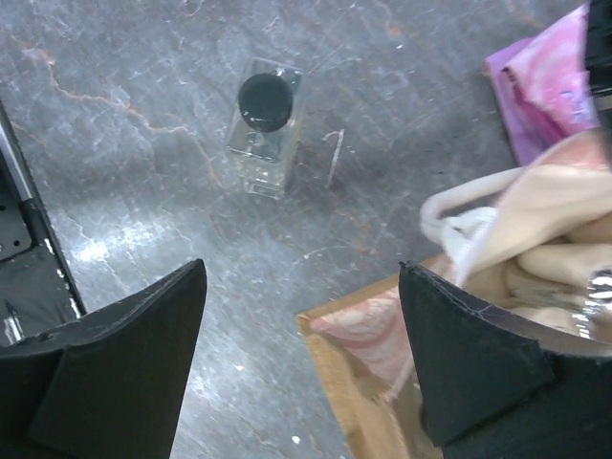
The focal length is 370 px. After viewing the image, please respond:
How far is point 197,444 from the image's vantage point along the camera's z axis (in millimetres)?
391

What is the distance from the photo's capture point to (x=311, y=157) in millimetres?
419

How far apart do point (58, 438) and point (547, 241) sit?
41.8 centimetres

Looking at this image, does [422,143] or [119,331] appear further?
[422,143]

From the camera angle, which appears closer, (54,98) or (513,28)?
(54,98)

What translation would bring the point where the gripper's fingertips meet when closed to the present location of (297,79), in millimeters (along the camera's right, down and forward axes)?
(-4, -120, 105)

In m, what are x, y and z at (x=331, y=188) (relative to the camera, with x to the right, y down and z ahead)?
(0.028, -0.047, 0.418)

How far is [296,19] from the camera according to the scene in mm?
429

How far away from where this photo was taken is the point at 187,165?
410 mm

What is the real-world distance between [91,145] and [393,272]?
360mm

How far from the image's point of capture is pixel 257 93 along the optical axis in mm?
238

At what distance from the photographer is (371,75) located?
1.411ft

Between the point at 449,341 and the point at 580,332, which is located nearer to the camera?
the point at 449,341

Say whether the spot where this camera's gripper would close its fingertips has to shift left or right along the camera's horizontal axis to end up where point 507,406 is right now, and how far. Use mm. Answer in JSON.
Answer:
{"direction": "right", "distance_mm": 41}

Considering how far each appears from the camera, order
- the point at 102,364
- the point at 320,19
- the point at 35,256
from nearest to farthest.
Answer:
the point at 102,364
the point at 35,256
the point at 320,19

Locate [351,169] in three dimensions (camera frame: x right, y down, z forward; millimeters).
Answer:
(51, -69, 421)

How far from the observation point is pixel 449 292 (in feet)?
0.361

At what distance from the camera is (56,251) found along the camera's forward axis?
0.395m

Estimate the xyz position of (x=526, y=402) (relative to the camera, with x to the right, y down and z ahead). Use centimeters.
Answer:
(3.9, 3.0, 6.5)

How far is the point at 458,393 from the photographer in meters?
0.093

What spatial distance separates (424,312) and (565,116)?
15.47 inches

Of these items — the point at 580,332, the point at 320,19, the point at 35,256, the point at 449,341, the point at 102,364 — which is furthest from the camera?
the point at 320,19

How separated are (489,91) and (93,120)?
45.4 centimetres

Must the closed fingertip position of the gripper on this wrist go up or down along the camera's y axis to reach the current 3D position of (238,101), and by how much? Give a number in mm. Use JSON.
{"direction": "up", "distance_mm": 100}

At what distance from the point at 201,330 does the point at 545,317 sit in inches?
12.91

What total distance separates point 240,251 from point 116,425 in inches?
12.99

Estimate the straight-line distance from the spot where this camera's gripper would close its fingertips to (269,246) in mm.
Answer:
263
